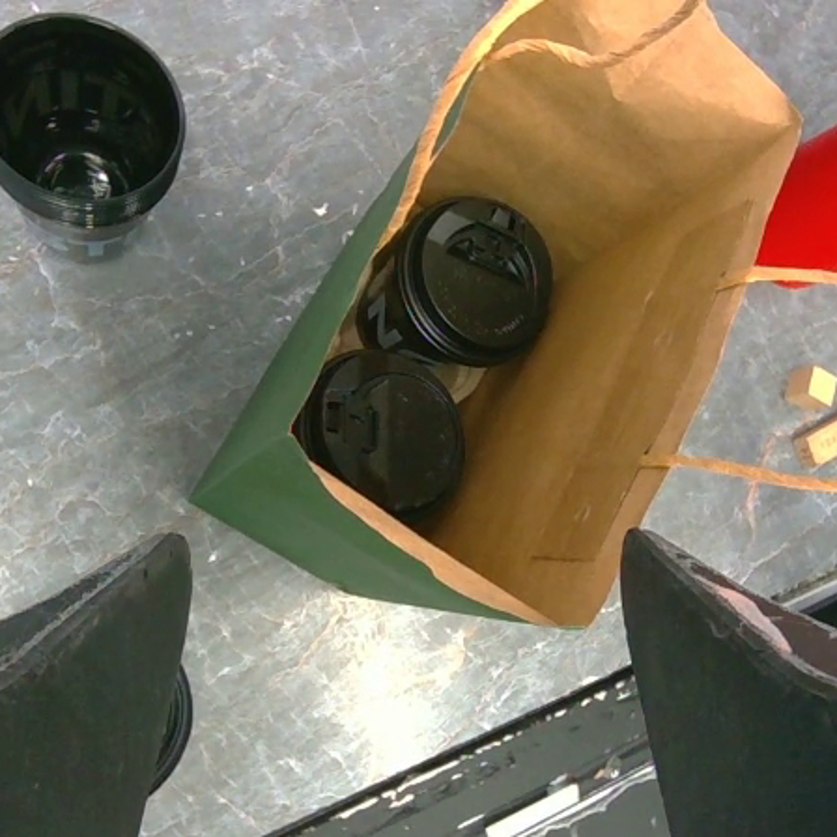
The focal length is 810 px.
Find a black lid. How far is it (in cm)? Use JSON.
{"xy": [479, 269], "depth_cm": 41.5}
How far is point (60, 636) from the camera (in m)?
0.095
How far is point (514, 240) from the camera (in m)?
0.423
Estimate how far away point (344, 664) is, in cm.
48.8
